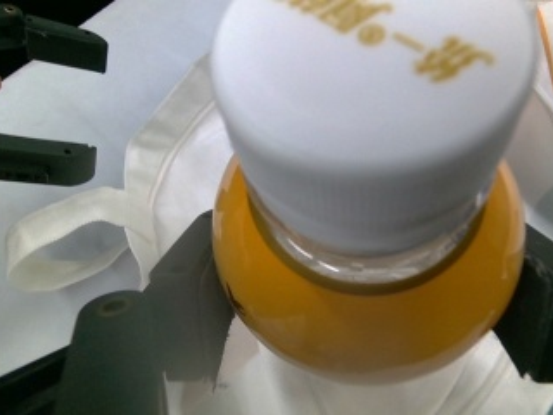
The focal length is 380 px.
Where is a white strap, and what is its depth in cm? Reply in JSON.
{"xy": [104, 204], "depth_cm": 20.3}
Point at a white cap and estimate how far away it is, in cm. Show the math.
Pixel: (374, 89)
Opposite edges: (228, 127), (512, 127)
Apparent size = 512 - 228 = 284 px
Physical size ~ 3.2 cm
Distance from the camera = focal length * physical size / apparent size = 380 * 3.2 / 284 = 4.3 cm
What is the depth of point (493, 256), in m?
0.07
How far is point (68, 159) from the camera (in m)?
0.17
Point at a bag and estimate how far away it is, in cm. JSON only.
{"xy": [178, 151], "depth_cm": 25.5}
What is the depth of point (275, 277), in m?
0.07
